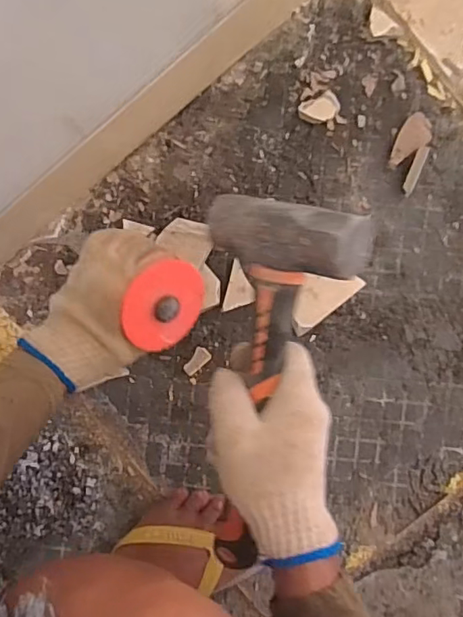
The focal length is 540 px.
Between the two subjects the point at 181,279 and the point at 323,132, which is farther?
the point at 323,132

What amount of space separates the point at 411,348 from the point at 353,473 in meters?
0.148

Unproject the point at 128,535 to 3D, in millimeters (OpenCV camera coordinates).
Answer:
(-111, 244, 548)

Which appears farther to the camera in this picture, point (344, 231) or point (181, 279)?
point (181, 279)

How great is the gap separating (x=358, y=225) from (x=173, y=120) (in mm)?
339

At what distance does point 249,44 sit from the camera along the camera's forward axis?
57.8cm

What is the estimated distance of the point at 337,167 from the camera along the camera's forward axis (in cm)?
59.1

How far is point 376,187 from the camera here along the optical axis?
0.592 metres

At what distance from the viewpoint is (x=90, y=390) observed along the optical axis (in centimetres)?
56.8

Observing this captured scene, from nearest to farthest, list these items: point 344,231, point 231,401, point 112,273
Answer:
point 344,231 → point 231,401 → point 112,273

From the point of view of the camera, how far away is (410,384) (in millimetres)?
587

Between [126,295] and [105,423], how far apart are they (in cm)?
21.8

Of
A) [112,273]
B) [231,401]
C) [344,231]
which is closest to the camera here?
[344,231]

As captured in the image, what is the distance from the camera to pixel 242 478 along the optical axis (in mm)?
346

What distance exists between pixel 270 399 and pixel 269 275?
0.274 ft

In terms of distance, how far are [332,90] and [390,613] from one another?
22.25 inches

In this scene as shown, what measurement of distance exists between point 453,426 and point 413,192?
0.253 metres

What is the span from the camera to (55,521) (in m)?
0.562

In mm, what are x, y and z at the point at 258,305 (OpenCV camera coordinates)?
(17, 0, 359)

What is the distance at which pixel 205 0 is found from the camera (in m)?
0.437

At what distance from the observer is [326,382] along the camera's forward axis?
1.902 ft

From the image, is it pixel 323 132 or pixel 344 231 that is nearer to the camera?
pixel 344 231

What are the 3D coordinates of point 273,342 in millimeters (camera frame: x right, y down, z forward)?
(27, 25, 363)
